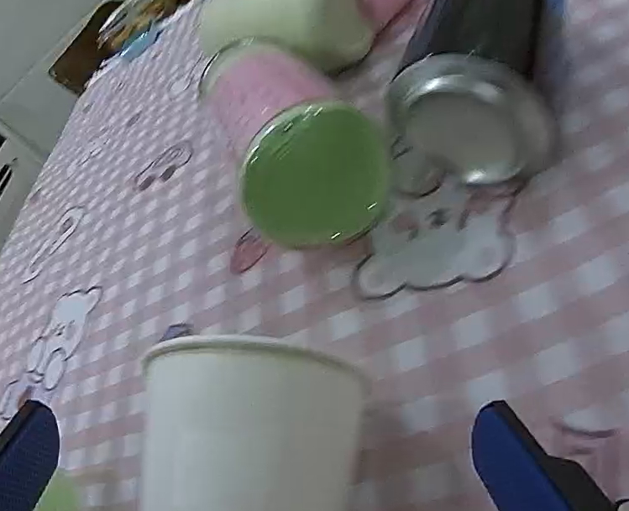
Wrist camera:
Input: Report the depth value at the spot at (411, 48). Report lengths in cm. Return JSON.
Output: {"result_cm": 17.9}
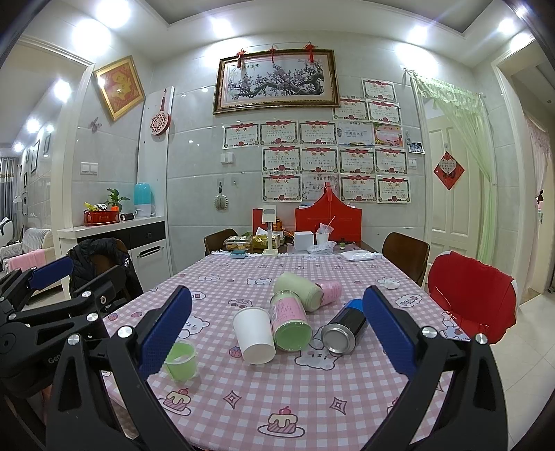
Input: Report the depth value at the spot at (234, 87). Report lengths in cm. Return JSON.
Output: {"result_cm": 139.8}
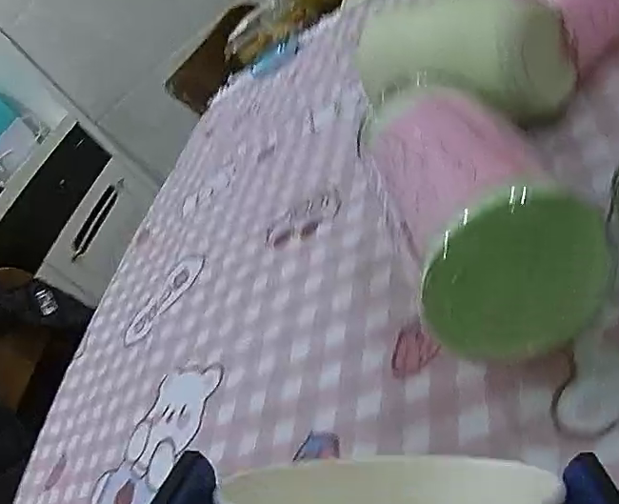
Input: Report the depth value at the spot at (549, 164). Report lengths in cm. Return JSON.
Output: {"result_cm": 25.8}
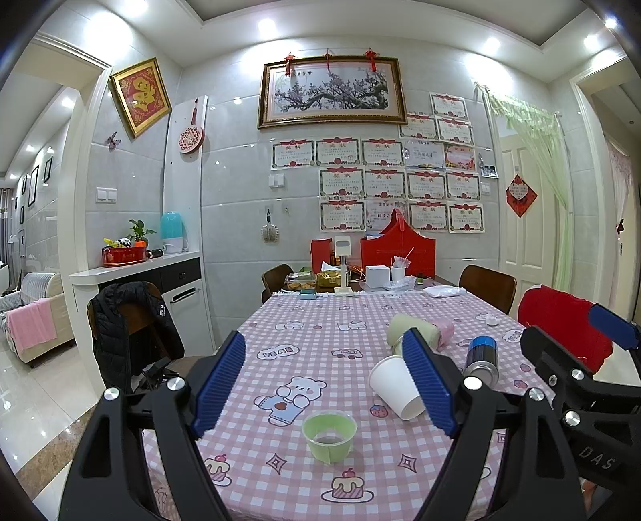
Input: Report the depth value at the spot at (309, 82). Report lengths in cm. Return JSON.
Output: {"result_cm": 130.0}
